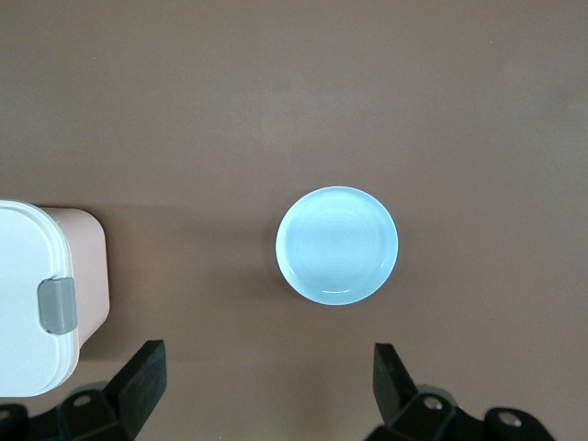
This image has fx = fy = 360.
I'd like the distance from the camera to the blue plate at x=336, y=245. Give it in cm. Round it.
55 centimeters
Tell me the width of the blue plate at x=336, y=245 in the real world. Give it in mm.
184 millimeters
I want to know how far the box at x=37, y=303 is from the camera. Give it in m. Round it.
0.40 meters
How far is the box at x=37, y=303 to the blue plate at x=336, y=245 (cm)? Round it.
39 centimeters
